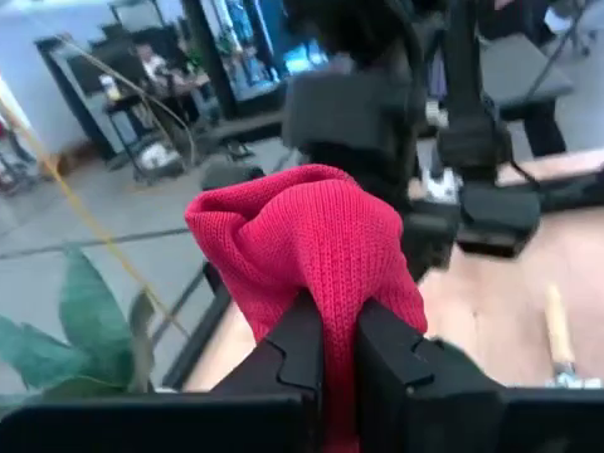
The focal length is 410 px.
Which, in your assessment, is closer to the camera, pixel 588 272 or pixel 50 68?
pixel 588 272

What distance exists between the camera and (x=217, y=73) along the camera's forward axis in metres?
0.99

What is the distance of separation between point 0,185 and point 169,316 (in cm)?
478.6

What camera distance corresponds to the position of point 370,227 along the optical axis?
0.332 feet

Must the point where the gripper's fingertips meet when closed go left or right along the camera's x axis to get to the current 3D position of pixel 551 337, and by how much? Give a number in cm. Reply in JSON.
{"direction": "right", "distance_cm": 22.8}

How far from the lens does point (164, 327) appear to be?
2.14 m

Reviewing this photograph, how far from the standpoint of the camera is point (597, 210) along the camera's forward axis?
0.54 m

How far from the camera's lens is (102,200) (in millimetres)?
4583

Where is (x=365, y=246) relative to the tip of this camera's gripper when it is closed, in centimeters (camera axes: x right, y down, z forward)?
(0.9, -1.6, -1.2)

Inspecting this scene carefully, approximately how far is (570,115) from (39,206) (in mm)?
5613

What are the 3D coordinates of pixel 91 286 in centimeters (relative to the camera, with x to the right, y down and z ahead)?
(-17.6, 5.0, 33.2)

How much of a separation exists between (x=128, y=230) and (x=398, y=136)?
368.8 centimetres

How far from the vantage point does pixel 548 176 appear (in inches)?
24.40

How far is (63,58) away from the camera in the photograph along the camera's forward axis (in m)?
4.70

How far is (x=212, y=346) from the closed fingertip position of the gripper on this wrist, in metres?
0.46

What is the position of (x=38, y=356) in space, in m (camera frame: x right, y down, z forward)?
(-0.194, 0.096, 0.289)

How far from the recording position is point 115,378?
11.07 inches

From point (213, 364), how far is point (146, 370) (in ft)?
0.66

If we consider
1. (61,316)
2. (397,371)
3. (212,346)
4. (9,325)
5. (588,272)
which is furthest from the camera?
(212,346)

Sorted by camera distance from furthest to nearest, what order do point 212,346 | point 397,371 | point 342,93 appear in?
point 212,346 > point 342,93 > point 397,371

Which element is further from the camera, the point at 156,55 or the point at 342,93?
the point at 156,55

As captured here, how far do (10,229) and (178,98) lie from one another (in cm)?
251.4

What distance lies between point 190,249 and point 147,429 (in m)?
2.93

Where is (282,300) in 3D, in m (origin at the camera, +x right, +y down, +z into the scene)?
(-0.006, 0.021, 0.114)

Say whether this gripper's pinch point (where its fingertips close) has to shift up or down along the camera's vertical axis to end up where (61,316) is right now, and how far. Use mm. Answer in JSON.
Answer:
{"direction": "down", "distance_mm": 53}

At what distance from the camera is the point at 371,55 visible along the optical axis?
230 mm

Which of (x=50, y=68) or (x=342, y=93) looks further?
(x=50, y=68)
